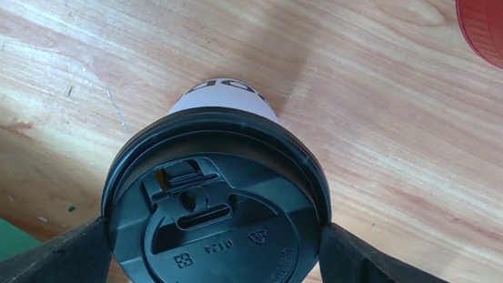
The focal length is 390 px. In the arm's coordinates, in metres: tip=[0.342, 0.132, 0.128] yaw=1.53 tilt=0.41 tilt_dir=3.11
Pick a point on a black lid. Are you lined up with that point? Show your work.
Black lid: pixel (215, 201)
Spot straight below the gripper: (213, 226)
Offset right in the picture: about 0.002 m
Offset up in the picture: about 0.017 m
Picture right, in the arm's axes = (cos(yaw), sin(yaw)) = (cos(1.53), sin(1.53)) = (0.041, 0.999)
Picture up, in the arm's axes = (-sin(yaw), cos(yaw)) = (-0.999, 0.041)
Move = offset right * picture right + offset up * picture up = 0.002 * (0.041, 0.999) + 0.017 * (-0.999, 0.041) = (-0.017, 0.003) m
New position = tip + move = (0.342, 0.132) + (-0.017, 0.003) = (0.325, 0.135) m
Distance to move = sqrt((-0.017)^2 + 0.003^2) = 0.017 m
Lined up (within 0.02 m)? 0.017 < 0.02, so yes
